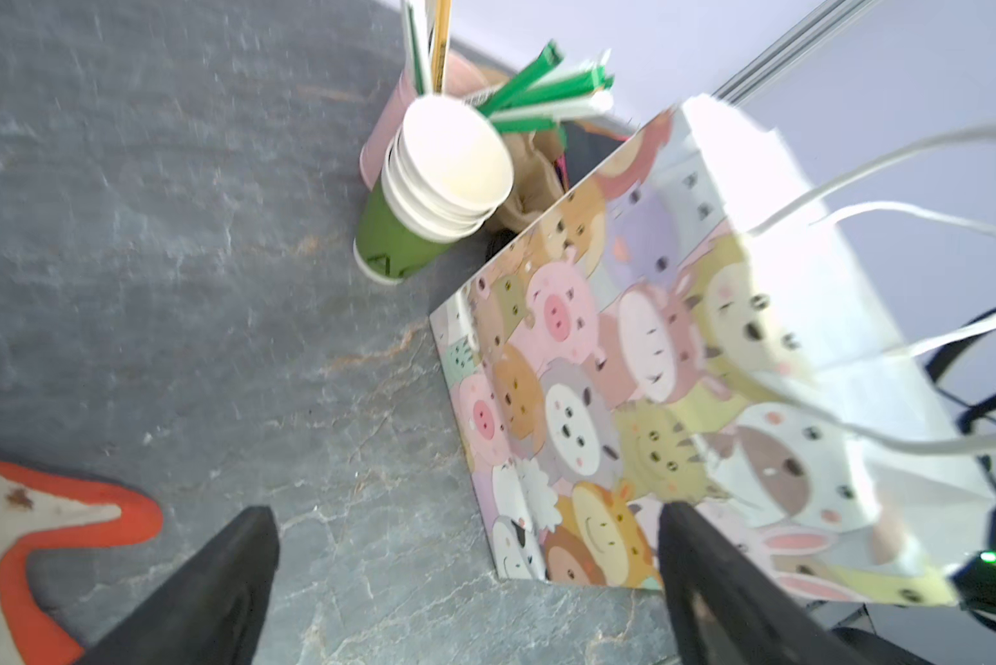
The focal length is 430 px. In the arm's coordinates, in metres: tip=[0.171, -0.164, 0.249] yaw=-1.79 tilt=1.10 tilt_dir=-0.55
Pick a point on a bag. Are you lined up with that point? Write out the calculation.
Bag: pixel (676, 353)
Going straight down, the gripper lands at: (250, 551)
Gap right in the image ≈ 0.131 m
Gap up in the image ≈ 0.072 m
Image right, in the arm's axes = (cos(yaw), sin(yaw)) = (cos(-1.79), sin(-1.79)) = (-0.217, -0.976)
Image up, in the arm's axes = (-sin(yaw), cos(yaw)) = (0.976, -0.217)
Move = gap right · image right + gap up · image up = 0.131 · (-0.217, -0.976) + 0.072 · (0.976, -0.217) = (0.042, -0.143) m
Target = tip + move = (0.171, -0.164) + (0.042, -0.143) = (0.213, -0.307) m
Length of the move = √(0.042² + (-0.143)²) = 0.149 m
Lined up (within 0.02 m)? 0.149 ≥ 0.02, so no
